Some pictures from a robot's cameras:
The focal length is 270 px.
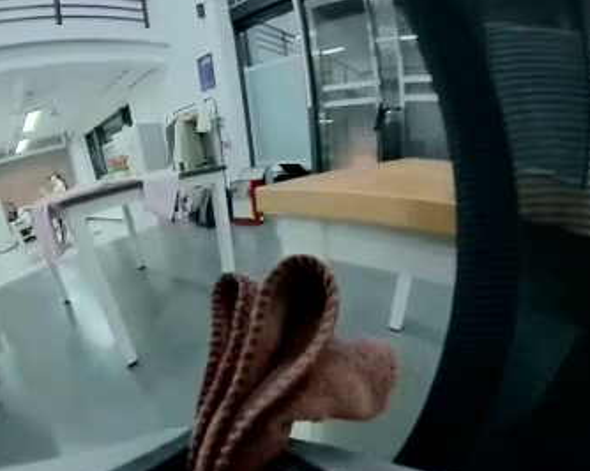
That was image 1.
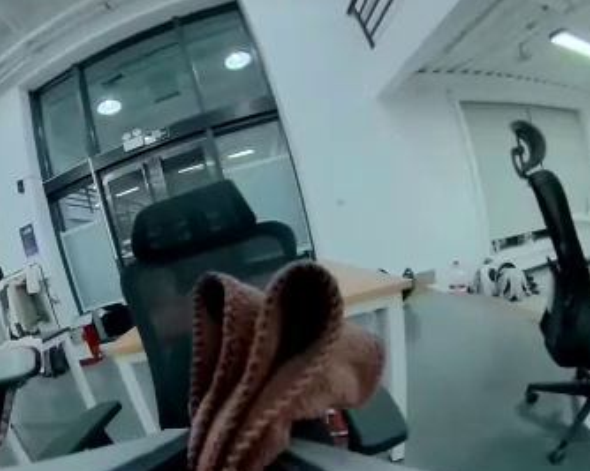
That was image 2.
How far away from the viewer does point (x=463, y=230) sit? 135.7 inches
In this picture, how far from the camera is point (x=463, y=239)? 135.4 inches
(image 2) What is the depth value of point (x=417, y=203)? 132.3 inches
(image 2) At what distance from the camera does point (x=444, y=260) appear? 133.1 inches
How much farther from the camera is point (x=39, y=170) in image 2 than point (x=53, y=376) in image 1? 82.2 inches
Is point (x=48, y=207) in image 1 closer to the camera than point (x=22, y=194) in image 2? Yes
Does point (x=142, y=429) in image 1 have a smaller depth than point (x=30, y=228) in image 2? Yes
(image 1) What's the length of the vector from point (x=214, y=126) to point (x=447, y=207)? 133.9 inches
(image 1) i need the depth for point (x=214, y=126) 124.2 inches
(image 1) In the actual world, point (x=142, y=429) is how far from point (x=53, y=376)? 24.9 inches
